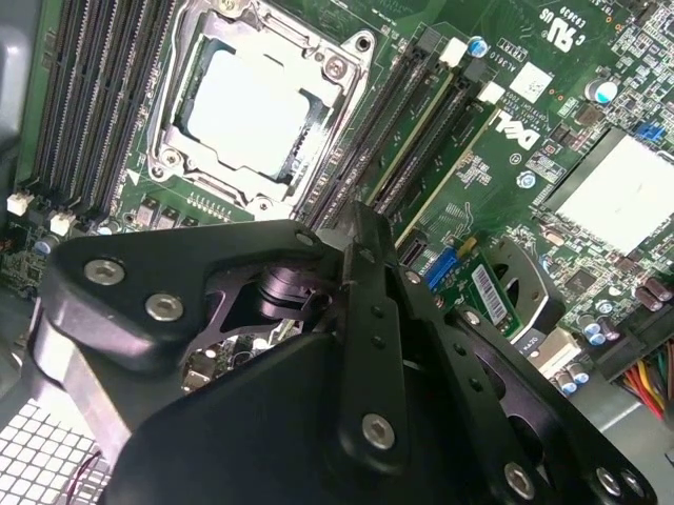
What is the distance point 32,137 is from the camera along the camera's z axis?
0.625 feet

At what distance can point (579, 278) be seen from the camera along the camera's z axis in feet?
0.693

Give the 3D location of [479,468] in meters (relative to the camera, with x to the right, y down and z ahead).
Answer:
(0.023, 0.035, 0.066)

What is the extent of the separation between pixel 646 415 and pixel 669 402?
2.2cm

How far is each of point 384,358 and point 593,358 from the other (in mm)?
199

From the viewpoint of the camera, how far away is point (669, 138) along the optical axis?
0.576 feet

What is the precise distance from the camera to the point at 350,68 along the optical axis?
0.167 metres

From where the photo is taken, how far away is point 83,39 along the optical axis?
0.167 meters

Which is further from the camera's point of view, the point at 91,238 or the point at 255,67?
the point at 255,67

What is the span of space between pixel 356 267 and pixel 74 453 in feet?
0.573

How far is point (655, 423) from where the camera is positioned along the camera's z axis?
203mm

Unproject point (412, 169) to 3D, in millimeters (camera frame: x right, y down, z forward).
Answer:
(34, -35, 185)

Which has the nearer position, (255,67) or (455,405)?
(455,405)

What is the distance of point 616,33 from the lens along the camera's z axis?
0.158m

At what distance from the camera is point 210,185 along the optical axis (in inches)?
7.64

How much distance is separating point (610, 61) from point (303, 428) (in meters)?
0.181

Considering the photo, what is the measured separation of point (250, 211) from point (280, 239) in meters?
0.094

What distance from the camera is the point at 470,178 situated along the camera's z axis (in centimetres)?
19.0

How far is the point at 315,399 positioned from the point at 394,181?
5.18 inches

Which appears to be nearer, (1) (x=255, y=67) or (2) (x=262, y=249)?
(2) (x=262, y=249)

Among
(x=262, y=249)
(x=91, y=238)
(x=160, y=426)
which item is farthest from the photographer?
(x=262, y=249)

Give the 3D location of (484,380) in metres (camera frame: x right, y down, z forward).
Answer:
(0.033, 0.029, 0.091)

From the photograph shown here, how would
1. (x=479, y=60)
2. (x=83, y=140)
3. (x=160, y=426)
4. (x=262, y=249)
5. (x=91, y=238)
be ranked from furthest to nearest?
1. (x=83, y=140)
2. (x=479, y=60)
3. (x=262, y=249)
4. (x=91, y=238)
5. (x=160, y=426)
